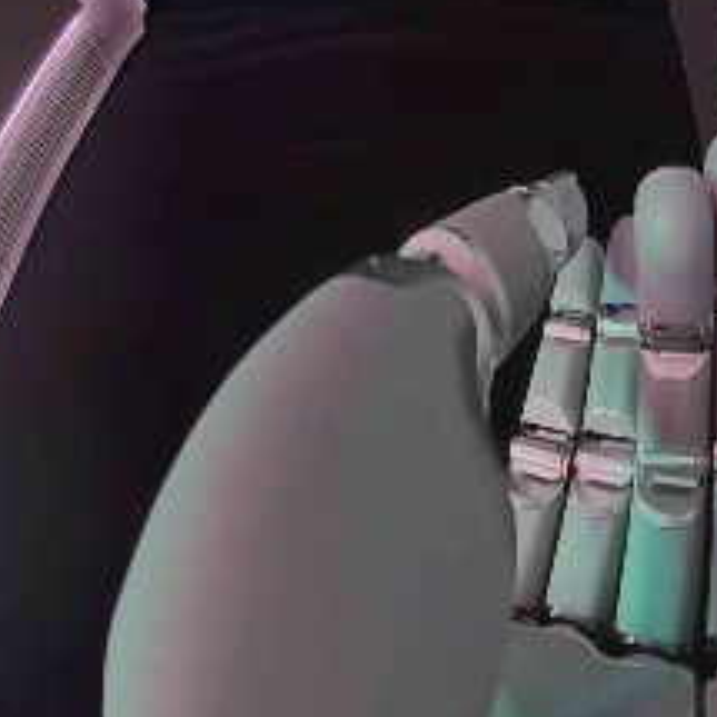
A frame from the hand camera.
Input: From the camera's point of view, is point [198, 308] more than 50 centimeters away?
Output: Yes.
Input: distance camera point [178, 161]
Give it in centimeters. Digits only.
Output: 100.6
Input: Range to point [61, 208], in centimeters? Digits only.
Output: 113.6
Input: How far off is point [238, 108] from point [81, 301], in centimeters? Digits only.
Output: 50.5
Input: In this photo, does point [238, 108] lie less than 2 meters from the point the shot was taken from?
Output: Yes.
